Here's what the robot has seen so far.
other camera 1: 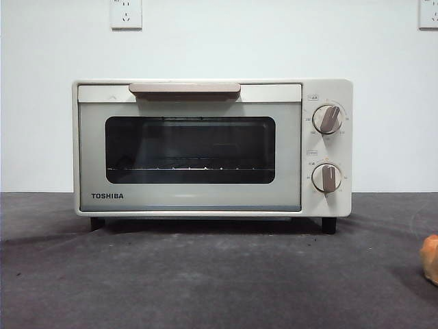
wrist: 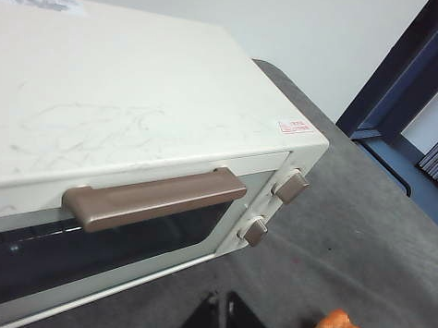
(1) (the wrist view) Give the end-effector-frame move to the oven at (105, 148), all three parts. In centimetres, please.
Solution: left: 7 cm, up: 1 cm and forward: 14 cm
